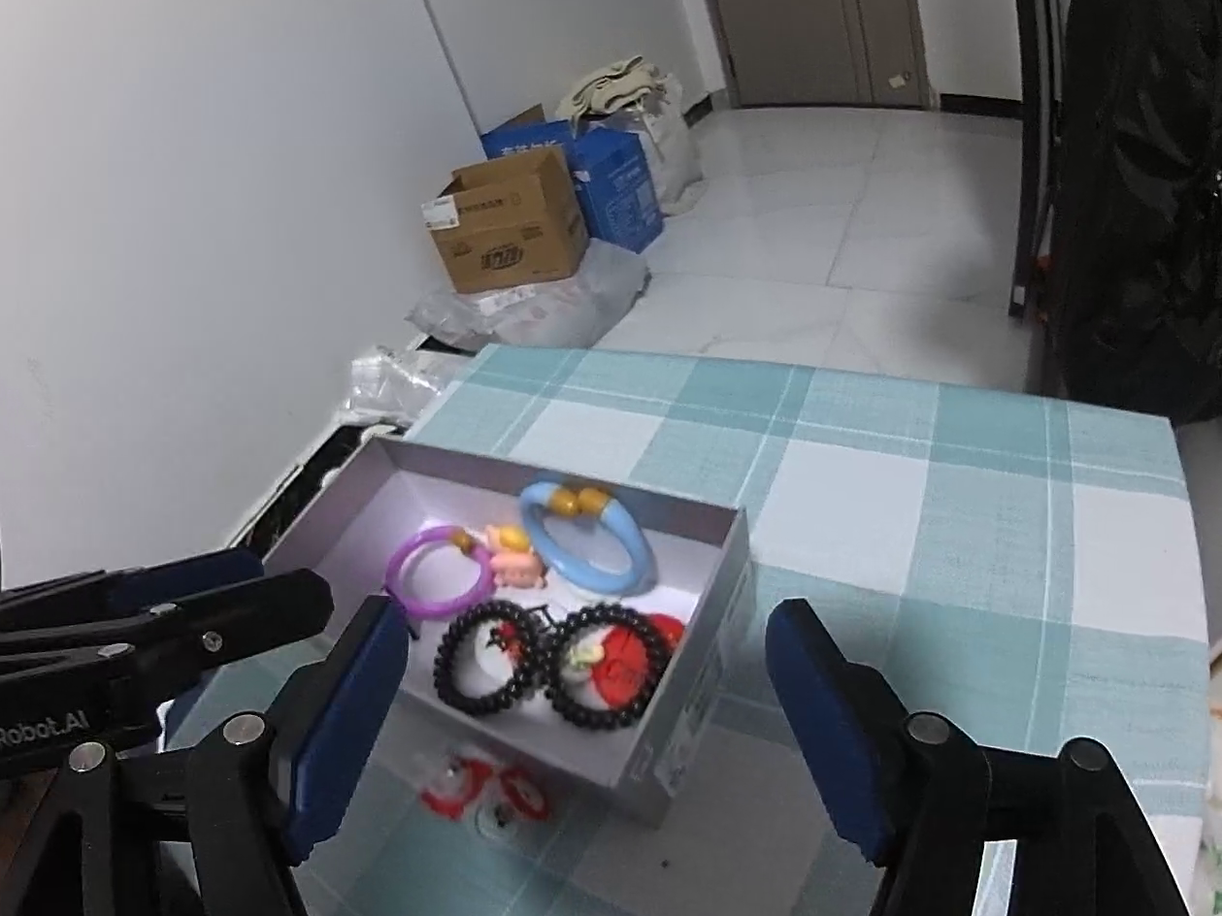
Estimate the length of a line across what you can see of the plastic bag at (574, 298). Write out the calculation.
Physical span ≈ 44.3 cm
Edge pixels: (444, 342), (648, 274)
Apparent span = √((648 − 444)² + (342 − 274)²) = 215 px
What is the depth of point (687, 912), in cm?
14.6
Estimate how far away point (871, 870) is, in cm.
13.7
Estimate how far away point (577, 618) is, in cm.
22.7
